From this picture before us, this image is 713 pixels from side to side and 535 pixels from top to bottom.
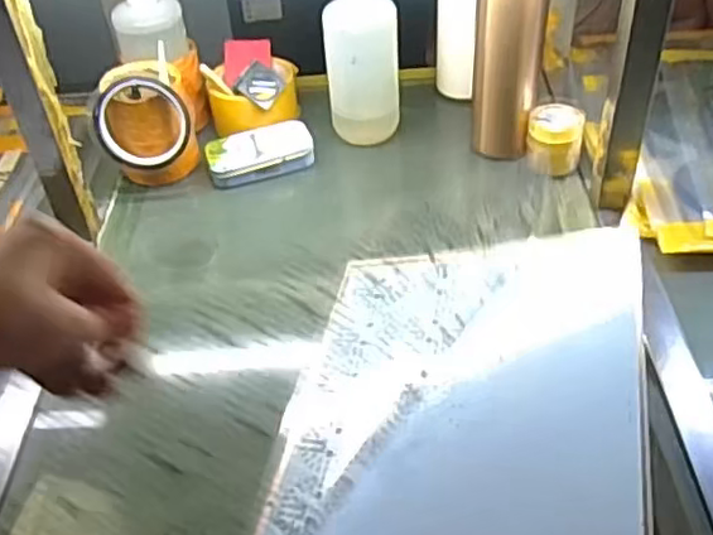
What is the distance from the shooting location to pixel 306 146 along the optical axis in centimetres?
80.8

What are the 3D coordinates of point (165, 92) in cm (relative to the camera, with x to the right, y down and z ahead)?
(-18.8, -17.2, 74.9)

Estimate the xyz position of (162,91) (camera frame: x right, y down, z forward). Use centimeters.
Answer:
(-19.1, -17.3, 74.7)

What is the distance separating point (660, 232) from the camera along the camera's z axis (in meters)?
0.693

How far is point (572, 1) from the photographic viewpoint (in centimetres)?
90.2

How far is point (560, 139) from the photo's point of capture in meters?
0.754

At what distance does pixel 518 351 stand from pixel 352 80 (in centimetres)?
35.7

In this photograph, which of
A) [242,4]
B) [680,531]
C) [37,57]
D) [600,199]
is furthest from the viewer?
[242,4]

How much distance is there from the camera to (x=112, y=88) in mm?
736

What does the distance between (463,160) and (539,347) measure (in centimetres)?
35.5

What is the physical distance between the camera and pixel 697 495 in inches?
20.20

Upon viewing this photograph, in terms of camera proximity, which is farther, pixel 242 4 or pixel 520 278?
pixel 242 4

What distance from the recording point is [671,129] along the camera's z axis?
822mm

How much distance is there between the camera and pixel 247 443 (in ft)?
1.432

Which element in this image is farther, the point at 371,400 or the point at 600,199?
the point at 600,199

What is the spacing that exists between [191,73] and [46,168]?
0.228 meters

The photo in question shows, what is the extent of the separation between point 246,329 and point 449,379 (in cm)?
18.5

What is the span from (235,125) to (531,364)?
45.4cm

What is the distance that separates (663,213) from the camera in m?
0.712

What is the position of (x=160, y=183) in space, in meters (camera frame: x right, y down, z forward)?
(-0.213, -0.091, 0.828)

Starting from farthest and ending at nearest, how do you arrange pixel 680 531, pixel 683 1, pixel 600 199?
pixel 683 1
pixel 600 199
pixel 680 531

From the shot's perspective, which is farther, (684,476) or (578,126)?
(578,126)

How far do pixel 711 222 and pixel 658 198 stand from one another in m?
0.056
